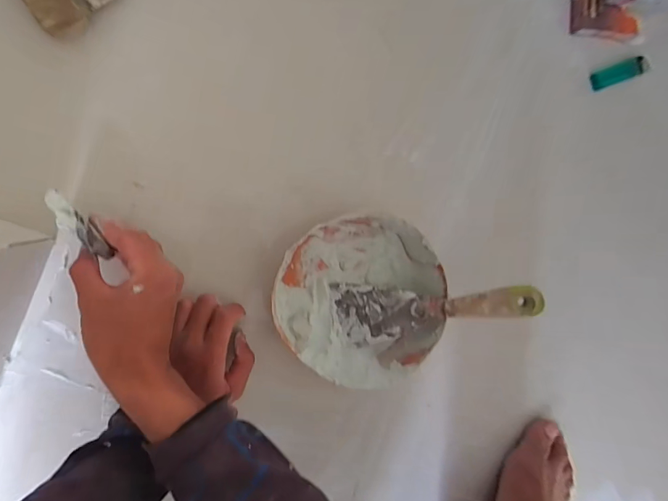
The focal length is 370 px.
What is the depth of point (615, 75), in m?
0.445
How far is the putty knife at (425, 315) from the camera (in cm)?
37.1
